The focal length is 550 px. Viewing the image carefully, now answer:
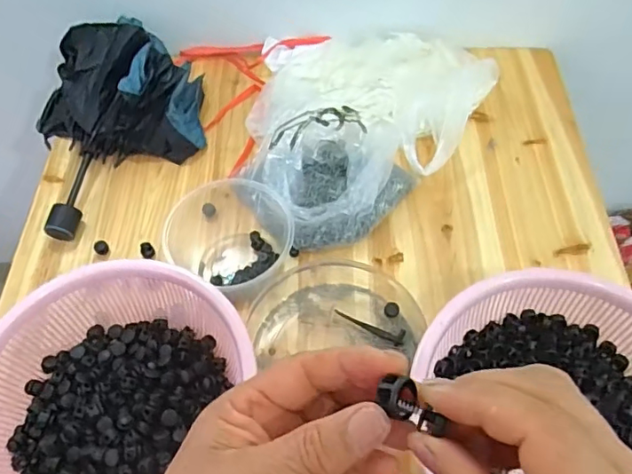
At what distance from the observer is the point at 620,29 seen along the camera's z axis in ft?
5.410

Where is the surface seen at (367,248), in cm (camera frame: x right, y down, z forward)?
(6.6, 1.4, 70.3)

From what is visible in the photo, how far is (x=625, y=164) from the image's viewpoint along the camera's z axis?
169.2cm

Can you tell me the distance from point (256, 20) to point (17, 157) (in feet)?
3.097

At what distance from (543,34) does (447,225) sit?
1.381 m

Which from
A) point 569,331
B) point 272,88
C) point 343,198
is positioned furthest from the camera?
point 272,88

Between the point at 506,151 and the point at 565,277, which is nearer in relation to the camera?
the point at 565,277

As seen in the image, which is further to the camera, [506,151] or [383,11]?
[383,11]

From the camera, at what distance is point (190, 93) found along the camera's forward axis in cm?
84.3

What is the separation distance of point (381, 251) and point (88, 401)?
1.239ft

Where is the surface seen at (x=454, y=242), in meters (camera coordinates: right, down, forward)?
(0.179, 0.007, 0.706)

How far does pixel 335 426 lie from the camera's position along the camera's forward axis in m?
0.213

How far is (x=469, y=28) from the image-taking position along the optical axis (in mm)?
1901

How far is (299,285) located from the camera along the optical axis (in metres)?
0.676

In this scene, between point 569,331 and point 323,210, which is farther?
point 323,210

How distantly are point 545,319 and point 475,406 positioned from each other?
44.7 cm

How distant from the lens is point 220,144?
31.83 inches

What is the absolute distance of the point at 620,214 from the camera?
1293 mm

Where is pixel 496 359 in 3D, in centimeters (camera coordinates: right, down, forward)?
(19.4, 13.1, 58.8)

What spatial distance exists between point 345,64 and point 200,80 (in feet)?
0.766

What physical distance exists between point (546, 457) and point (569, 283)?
0.376 meters

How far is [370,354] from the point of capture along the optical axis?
0.227 metres

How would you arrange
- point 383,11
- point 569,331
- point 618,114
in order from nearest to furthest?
point 569,331
point 618,114
point 383,11
